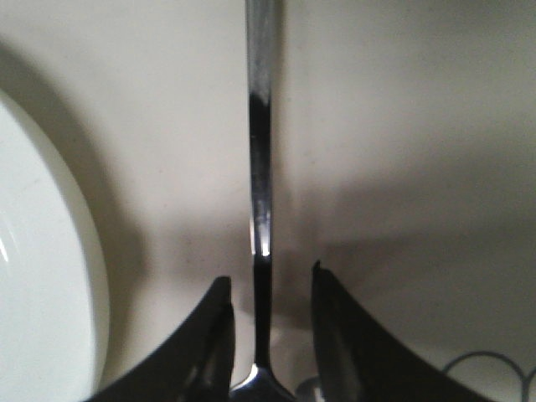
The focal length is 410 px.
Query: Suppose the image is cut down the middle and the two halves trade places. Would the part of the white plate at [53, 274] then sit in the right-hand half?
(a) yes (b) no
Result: a
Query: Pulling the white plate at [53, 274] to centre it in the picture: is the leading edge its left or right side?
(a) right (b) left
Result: a
